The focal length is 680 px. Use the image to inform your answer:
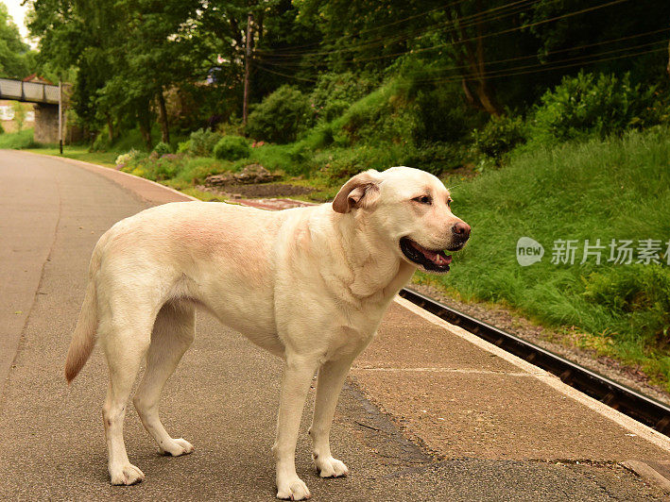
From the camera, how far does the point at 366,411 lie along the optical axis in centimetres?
491

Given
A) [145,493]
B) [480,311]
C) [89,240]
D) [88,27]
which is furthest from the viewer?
[88,27]

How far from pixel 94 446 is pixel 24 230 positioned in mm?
10067

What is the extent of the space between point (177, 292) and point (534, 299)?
720 cm

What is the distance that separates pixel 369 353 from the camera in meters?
6.55

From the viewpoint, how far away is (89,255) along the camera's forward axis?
1098 centimetres

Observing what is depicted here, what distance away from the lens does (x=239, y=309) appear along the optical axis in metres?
3.61

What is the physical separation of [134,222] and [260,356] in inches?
111

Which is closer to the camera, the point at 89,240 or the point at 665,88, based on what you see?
the point at 89,240

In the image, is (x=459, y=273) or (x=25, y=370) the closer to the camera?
(x=25, y=370)

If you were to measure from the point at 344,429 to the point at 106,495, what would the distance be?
164cm

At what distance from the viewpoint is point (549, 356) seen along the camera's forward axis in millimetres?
7387

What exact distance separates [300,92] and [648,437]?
1323 inches

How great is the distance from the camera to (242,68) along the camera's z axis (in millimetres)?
44496

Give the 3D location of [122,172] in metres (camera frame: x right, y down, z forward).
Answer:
(-10.55, -3.92, 34.05)

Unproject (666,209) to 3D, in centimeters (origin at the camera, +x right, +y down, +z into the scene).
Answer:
(507, -64, 1034)

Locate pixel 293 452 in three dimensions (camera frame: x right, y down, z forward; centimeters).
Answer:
(-21, 103, 349)

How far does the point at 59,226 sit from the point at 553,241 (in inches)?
372

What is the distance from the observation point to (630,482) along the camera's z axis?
393cm

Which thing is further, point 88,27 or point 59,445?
point 88,27

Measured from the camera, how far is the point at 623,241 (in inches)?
403

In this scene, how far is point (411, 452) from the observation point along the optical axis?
4.23 m

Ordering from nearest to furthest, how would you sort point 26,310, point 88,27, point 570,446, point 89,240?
point 570,446
point 26,310
point 89,240
point 88,27
